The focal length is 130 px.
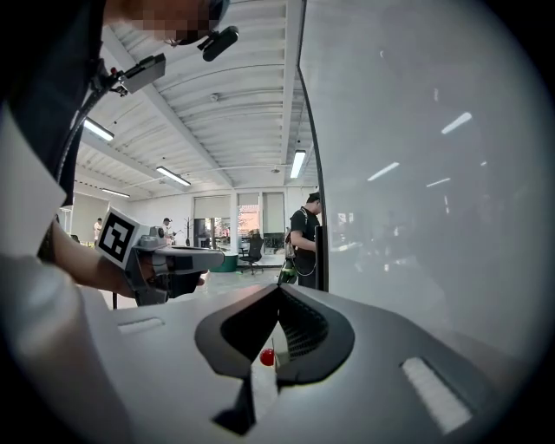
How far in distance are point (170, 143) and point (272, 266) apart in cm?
385.5

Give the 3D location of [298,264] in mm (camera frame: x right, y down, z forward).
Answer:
(208, 483, 1340)

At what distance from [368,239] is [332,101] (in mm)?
228

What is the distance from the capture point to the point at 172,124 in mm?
1335

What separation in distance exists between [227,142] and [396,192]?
8.962ft

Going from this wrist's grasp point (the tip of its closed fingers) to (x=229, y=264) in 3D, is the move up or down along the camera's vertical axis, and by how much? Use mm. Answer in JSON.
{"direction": "down", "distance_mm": 1190}

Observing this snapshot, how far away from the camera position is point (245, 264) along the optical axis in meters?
3.663

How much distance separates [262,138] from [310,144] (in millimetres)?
913

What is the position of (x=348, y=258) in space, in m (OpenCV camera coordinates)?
(0.104, 0.060, 0.181)

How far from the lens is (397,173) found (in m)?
0.090

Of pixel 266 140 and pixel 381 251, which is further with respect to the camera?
pixel 266 140

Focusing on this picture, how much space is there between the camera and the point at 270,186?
153.20 inches

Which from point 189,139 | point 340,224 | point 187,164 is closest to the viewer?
point 340,224

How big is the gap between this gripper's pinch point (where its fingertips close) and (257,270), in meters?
3.752

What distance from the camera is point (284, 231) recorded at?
3823 mm

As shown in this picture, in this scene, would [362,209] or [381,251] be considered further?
[362,209]

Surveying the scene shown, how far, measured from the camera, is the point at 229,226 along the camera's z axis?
3746 mm

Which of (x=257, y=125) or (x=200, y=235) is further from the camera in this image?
(x=200, y=235)

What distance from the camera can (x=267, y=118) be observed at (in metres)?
1.686

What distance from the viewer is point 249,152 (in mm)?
2519

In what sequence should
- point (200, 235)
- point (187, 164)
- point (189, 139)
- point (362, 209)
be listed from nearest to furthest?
point (362, 209) → point (189, 139) → point (187, 164) → point (200, 235)

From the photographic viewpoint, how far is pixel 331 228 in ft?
0.752

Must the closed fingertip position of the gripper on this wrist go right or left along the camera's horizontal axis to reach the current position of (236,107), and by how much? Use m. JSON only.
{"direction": "left", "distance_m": 0.582}

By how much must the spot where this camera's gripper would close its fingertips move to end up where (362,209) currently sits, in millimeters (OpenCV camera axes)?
(110, -65, 41)

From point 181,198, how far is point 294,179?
3595mm

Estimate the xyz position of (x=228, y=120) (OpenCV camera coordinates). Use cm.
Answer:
(-76.8, -150.9, 164.6)

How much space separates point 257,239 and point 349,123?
12.201ft
